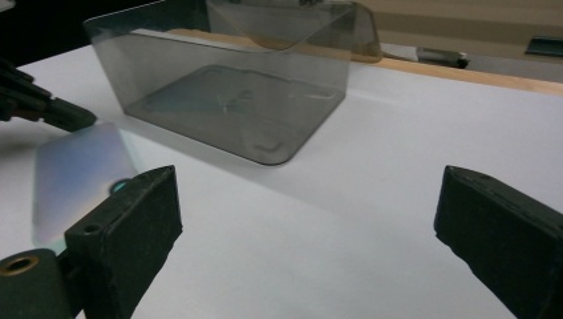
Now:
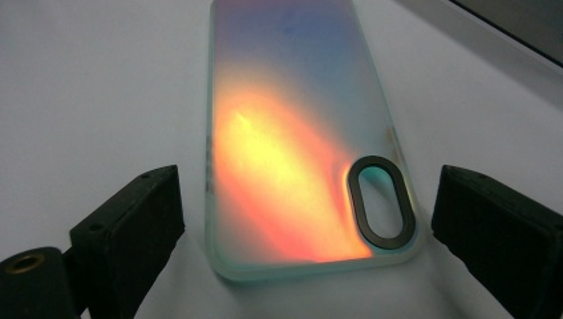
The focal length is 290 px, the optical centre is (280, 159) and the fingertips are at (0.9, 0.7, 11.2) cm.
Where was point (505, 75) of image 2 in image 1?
[226, 169]
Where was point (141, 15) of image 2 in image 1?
out of view
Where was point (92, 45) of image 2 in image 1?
out of view
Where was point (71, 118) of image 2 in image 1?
out of view
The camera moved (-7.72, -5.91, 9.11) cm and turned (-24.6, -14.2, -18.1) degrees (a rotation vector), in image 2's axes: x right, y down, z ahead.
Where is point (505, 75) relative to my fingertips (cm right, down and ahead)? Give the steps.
Match in image 1: (226, 169)
Lens distortion: small
With the camera's turn undone = (226, 169) rotated by (24.6, 14.2, 18.1) degrees = (317, 33)
Shift in x = 317 − 505 = -188 px
Pixels from centre = 317 − 280 = 37 px
Depth = (focal length × move right − pixels from centre × move ahead) / shift = (290 × (-7.72) − 37 × 9.11) / (-188) = (-2238.8 − 337.07) / (-188) = -2575.87 / (-188) = 13.7 cm
Right of the camera = (x − centre x) × depth / focal length = (505 − 280) × 13.7 / 290 = 10.6 cm
Down from the camera = (y − centre y) × depth / focal length = (75 − 159) × 13.7 / 290 = -4.0 cm
Offset = (right, down, depth) − fingertips = (10.6, -4.0, 13.7) − (0.9, 0.7, 11.2) = (9.7, -4.7, 2.5) cm
Between the fingers? no
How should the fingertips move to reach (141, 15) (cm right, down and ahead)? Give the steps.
Match in image 1: out of view, so can't triangulate
Estimated depth ≈ 16.5 cm
Right of the camera = (x − centre x) × depth / focal length = (141 − 280) × 16.5 / 290 = -7.9 cm
Down from the camera = (y − centre y) × depth / focal length = (15 − 159) × 16.5 / 290 = -8.2 cm
Offset = (right, down, depth) − fingertips = (-7.9, -8.2, 16.5) − (0.9, 0.7, 11.2) = (-8.8, -8.9, 5.3) cm
Between the fingers? no
